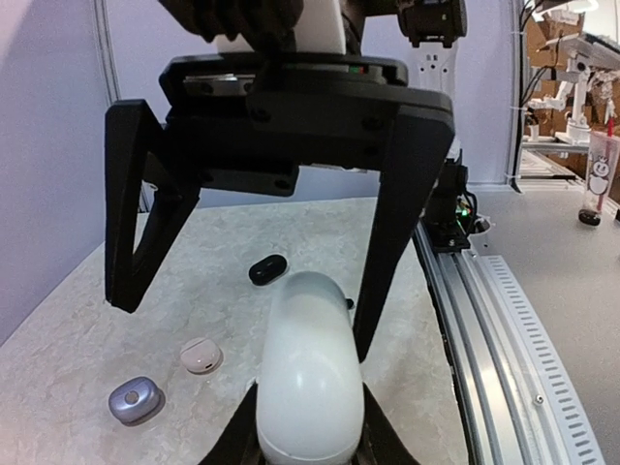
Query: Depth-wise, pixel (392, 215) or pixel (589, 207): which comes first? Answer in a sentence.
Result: Between pixel (589, 207) and pixel (392, 215), the nearer to the camera turns out to be pixel (392, 215).
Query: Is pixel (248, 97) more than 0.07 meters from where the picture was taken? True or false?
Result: true
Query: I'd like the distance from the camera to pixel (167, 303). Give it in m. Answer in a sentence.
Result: Measured from the camera, pixel (167, 303) is 0.478 meters away.
